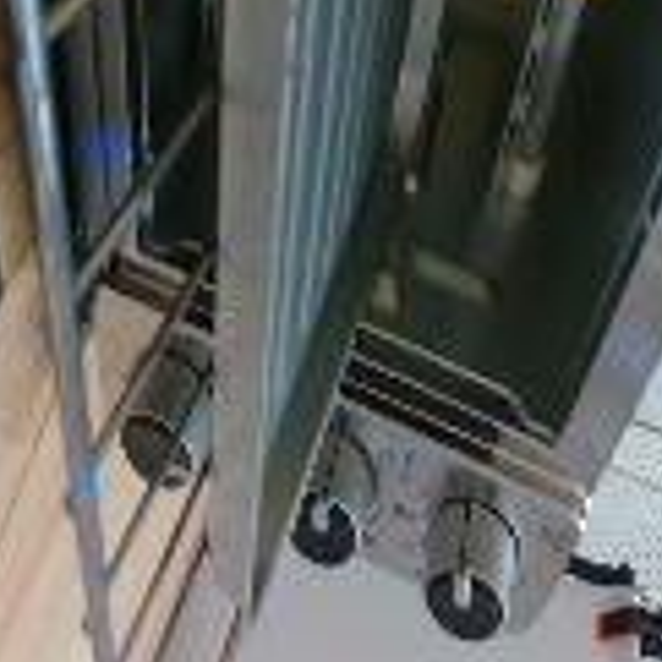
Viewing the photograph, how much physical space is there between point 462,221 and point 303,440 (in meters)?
0.13

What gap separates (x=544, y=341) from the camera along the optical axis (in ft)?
0.89

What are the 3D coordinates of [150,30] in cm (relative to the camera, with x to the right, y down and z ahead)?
(-6.5, -8.1, 24.3)

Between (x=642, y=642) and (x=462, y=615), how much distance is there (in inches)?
17.63

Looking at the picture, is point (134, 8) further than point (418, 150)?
No

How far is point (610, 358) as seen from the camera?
0.750 ft

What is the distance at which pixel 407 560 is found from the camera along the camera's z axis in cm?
28.9

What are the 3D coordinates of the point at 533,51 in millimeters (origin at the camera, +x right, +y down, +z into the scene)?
(86, -89, 288)

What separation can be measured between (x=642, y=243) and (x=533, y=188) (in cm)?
10.8

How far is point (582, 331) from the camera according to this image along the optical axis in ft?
0.83

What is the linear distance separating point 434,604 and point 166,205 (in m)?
0.16

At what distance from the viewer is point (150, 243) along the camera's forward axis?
26.1cm

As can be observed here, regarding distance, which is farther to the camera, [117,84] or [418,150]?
[418,150]

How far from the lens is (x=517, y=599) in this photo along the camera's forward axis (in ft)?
0.90

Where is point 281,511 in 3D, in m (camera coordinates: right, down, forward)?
(-0.014, 0.039, 0.193)

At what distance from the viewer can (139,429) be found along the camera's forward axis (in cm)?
26.5

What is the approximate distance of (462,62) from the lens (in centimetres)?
35.4

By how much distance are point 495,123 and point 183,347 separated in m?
0.18

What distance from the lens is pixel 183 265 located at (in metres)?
0.26

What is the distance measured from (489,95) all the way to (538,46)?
0.06 metres
